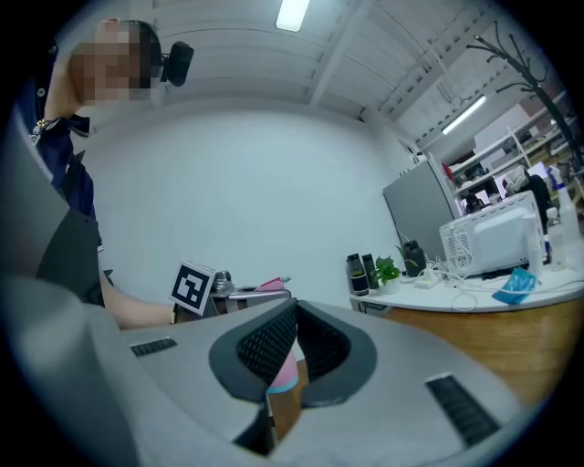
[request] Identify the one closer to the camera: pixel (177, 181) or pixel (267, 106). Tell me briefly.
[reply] Going with pixel (177, 181).
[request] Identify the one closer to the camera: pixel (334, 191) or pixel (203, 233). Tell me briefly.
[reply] Going with pixel (203, 233).
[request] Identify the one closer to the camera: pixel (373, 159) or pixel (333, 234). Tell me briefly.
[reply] Going with pixel (333, 234).
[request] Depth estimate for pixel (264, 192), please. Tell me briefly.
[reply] About 78.8 cm from the camera.
